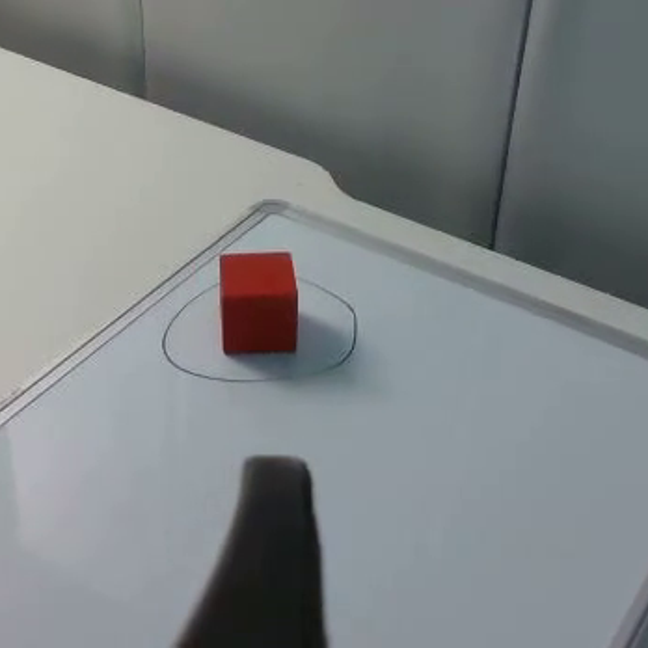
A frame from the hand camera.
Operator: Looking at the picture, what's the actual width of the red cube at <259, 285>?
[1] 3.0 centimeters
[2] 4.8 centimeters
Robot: 2
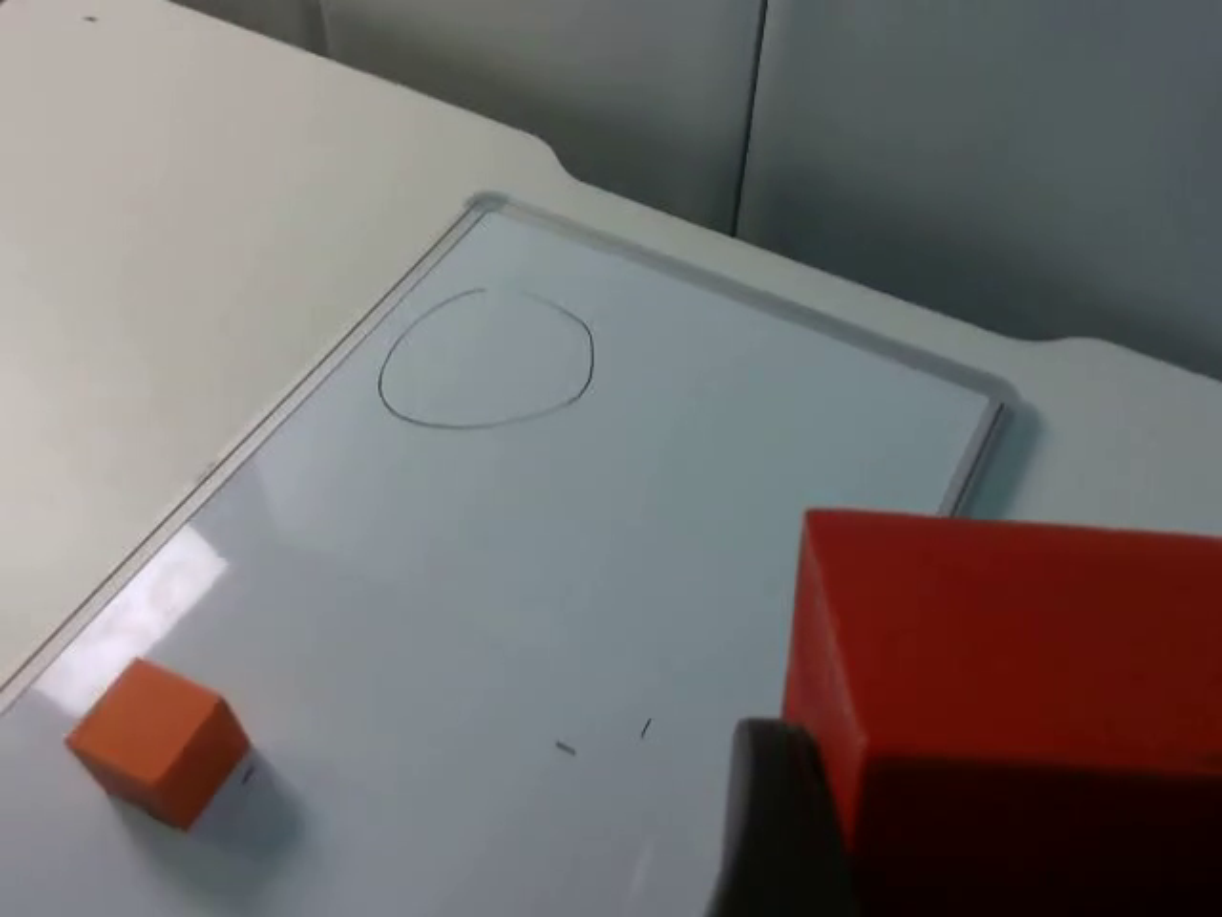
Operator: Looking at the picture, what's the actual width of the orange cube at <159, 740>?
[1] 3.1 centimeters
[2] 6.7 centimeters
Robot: 2
